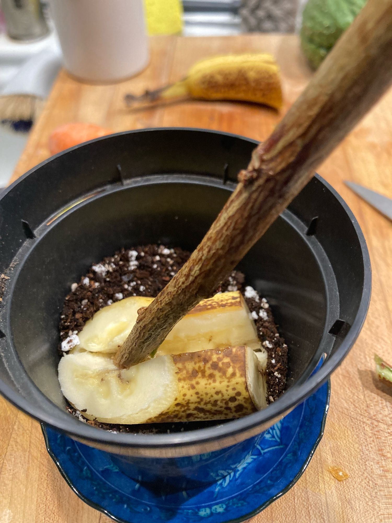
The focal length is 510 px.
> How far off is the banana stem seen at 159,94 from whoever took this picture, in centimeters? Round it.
It's 36 centimeters away.
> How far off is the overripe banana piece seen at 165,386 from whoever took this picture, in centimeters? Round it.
It's 21 centimeters away.
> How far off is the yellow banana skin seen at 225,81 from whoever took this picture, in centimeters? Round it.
It's 36 centimeters away.
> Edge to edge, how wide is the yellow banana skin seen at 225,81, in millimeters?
I'd put it at 30 millimeters.
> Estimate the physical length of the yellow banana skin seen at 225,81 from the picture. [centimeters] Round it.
It's 11 centimeters long.
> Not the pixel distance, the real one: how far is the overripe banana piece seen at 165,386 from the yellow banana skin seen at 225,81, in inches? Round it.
Estimated: 9 inches.
